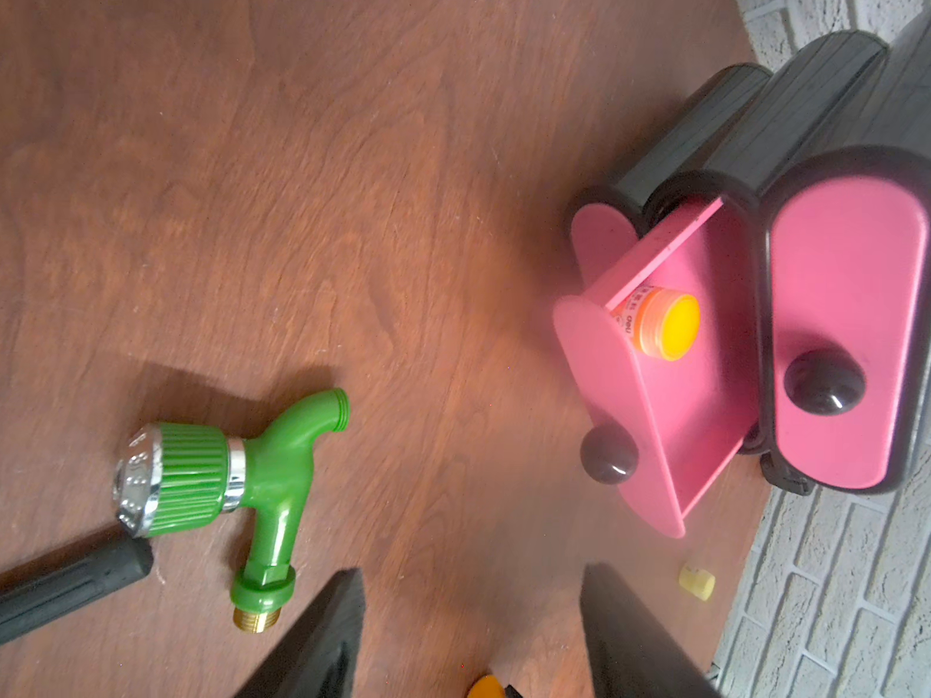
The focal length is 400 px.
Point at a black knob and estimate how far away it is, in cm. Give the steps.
Pixel: (824, 382)
Endpoints: (824, 349), (824, 414)
Apparent size = 414 − 349 = 65 px
True size ≈ 3.0 cm
Distance = focal length × true size / apparent size = 400 × 3.0 / 65 = 18.5 cm
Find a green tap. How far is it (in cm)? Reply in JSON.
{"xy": [192, 473], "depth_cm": 14.4}
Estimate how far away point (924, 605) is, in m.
0.594
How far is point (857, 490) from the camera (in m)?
0.237
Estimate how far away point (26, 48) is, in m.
0.126
